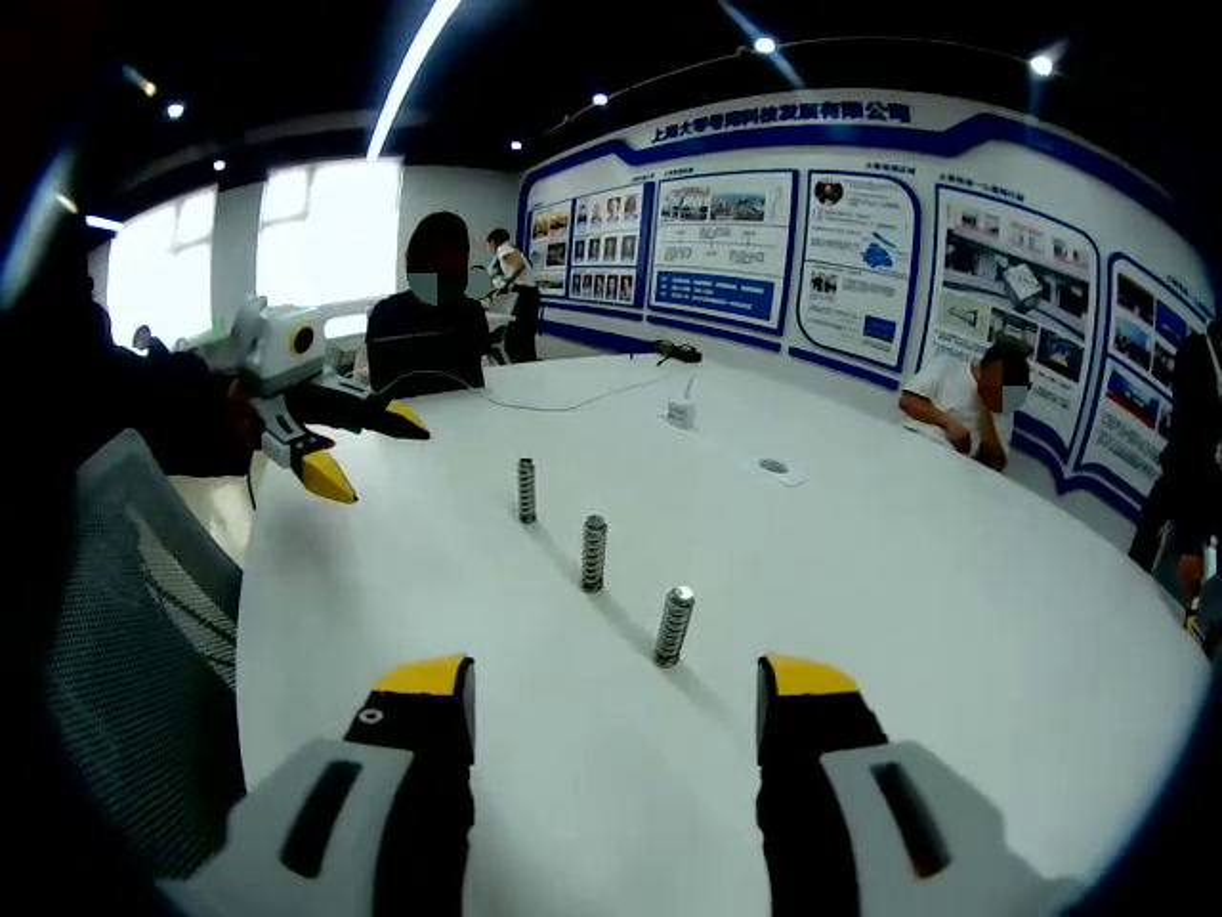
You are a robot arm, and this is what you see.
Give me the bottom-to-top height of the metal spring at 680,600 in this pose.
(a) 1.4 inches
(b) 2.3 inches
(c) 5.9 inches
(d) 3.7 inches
(b) 2.3 inches
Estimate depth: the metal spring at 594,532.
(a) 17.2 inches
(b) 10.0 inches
(b) 10.0 inches
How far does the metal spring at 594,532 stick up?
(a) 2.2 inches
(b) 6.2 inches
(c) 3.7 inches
(a) 2.2 inches
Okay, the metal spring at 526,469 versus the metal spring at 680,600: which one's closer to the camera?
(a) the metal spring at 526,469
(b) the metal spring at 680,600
(b) the metal spring at 680,600
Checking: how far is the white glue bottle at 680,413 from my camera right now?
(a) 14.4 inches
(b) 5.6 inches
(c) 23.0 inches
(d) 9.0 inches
(c) 23.0 inches
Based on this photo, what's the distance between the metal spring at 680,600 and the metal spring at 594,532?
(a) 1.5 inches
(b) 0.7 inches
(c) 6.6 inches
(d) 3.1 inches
(d) 3.1 inches
